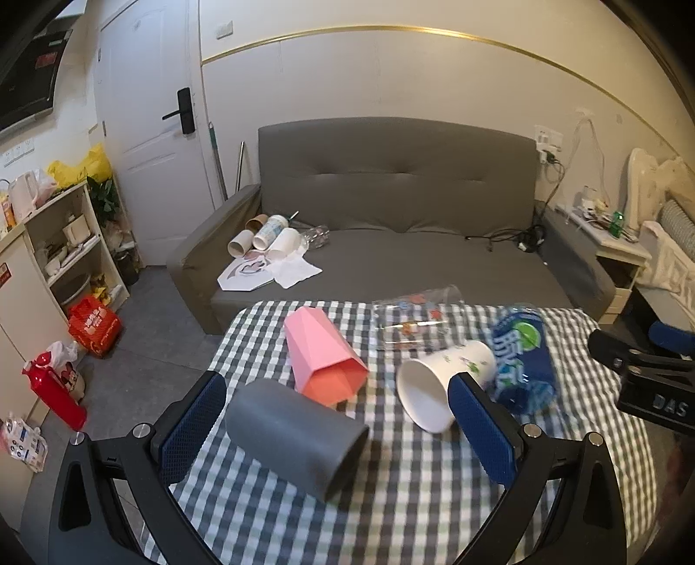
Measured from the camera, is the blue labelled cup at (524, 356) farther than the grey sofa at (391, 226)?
no
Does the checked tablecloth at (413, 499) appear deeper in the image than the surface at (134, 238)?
no
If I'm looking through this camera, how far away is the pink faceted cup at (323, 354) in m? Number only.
0.230
